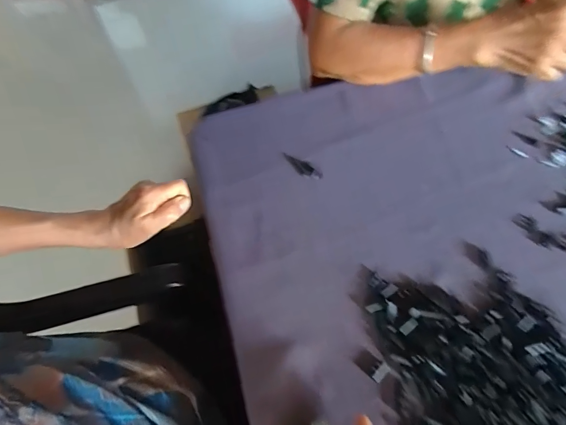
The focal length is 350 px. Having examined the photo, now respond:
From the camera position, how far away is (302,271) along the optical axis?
0.384 m

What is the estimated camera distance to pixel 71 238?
1.237 ft

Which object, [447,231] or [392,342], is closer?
[392,342]

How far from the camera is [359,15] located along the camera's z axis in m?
0.493

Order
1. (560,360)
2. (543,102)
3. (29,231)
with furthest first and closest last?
(543,102) > (29,231) > (560,360)

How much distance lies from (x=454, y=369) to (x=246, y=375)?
0.615 ft

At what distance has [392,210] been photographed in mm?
409

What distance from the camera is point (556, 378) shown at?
30.2 cm

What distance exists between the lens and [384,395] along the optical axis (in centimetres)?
31.1

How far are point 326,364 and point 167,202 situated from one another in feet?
0.792

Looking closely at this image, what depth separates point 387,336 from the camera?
33.5cm

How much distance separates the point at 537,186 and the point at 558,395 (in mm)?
230

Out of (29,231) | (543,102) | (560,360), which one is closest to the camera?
(560,360)

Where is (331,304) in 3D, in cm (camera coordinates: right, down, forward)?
(5.1, 9.6, 36.2)

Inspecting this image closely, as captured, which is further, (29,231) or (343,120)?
(343,120)

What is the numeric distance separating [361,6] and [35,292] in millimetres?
555

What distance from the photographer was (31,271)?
16.23 inches

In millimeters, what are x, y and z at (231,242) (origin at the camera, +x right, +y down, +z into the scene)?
(-60, 35, 401)

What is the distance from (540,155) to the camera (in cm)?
43.9

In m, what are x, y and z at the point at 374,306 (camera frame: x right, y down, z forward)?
(0.092, 0.095, 0.350)

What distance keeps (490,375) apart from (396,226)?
0.550ft

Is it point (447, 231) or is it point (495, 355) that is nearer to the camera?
point (495, 355)

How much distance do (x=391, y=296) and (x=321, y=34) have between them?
1.233 feet
